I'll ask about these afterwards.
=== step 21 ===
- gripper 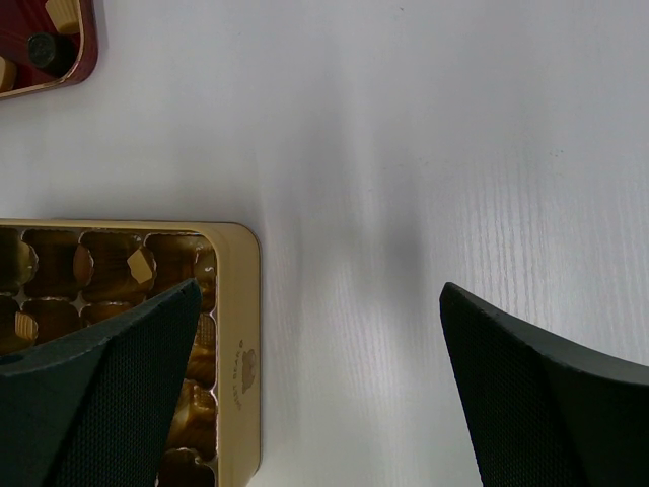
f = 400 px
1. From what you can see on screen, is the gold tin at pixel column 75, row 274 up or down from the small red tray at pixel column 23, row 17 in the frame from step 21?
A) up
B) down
B
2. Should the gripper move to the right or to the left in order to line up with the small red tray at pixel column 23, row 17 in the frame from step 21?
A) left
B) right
A
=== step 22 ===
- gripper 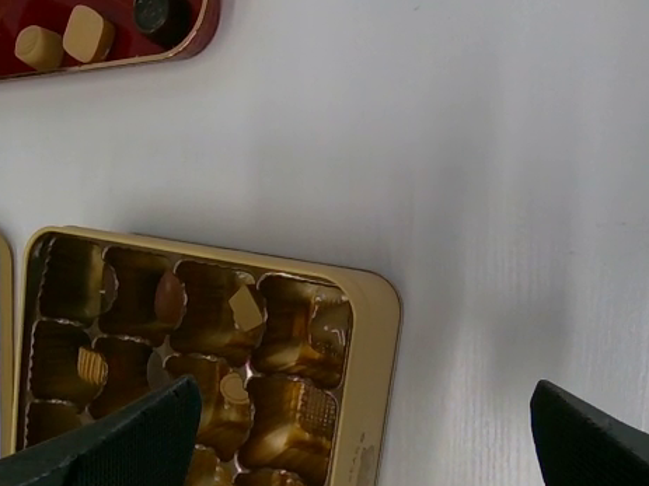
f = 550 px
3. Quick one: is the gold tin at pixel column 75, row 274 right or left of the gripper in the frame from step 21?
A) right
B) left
B
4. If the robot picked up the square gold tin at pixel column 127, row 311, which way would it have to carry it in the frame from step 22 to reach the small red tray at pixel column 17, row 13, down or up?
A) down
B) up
B
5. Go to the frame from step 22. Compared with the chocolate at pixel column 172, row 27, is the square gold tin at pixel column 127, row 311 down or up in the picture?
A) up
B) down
B
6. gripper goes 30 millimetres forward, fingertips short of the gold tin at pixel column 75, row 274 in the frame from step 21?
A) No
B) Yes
B
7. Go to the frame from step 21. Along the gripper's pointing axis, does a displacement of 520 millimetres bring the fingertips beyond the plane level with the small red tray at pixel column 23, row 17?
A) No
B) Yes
B
